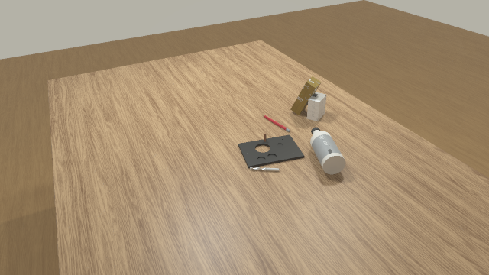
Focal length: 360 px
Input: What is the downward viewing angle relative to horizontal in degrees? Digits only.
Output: 34
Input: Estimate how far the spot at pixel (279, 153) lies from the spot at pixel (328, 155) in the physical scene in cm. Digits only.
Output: 17.1
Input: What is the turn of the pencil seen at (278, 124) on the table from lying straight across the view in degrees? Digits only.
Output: 52
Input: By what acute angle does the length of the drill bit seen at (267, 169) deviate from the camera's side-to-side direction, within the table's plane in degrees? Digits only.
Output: 6
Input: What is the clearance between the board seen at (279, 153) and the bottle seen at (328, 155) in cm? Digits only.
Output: 3.3
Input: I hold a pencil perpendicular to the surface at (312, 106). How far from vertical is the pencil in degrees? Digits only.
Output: 90
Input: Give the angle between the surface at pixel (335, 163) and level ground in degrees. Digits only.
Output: 90
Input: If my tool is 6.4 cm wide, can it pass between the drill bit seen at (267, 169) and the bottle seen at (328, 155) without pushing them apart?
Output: Yes.
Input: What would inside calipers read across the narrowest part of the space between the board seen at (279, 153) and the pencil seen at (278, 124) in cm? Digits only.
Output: 2.4
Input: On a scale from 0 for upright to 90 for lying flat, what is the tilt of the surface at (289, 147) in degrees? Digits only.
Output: 90
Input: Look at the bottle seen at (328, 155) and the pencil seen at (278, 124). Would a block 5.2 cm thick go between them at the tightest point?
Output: Yes.
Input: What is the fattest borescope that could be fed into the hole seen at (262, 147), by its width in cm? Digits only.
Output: 5.1
